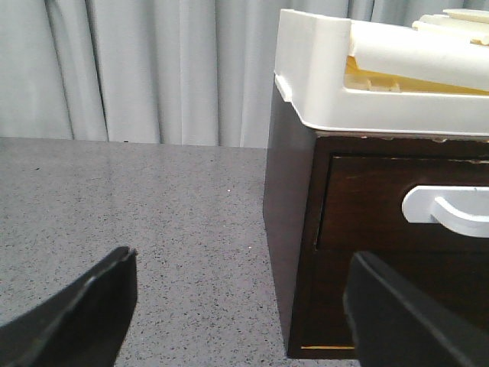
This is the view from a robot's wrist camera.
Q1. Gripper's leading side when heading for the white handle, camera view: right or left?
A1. right

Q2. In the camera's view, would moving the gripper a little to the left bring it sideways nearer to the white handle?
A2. no

